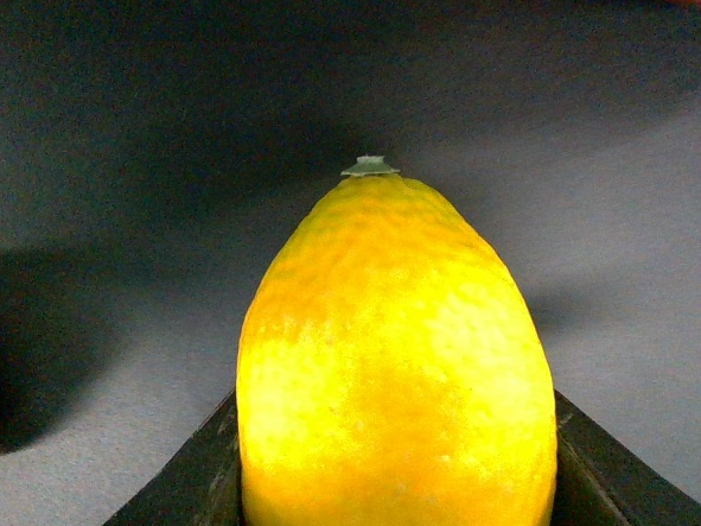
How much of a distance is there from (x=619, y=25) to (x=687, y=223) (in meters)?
0.059

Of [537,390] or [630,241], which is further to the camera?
[630,241]

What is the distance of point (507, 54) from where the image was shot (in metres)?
0.133

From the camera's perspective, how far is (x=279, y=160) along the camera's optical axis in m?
0.138

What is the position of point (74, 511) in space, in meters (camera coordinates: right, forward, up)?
(-0.090, 0.151, -0.081)

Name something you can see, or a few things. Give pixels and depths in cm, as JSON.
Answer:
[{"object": "lemon", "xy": [394, 372], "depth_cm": 6.3}]

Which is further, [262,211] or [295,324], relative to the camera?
[262,211]

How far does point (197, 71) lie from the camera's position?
0.451 ft

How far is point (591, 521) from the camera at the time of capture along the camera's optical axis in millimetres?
67

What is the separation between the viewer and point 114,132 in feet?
0.458

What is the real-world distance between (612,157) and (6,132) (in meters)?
0.179

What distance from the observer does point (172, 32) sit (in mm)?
137

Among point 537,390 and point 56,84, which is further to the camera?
point 56,84

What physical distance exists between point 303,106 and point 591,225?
90 millimetres

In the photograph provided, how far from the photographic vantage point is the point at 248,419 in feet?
0.227

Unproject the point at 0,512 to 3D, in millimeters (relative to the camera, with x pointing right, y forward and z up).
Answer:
(-115, 152, -82)

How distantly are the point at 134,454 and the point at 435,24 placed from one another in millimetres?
158

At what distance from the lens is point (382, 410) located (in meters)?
0.062
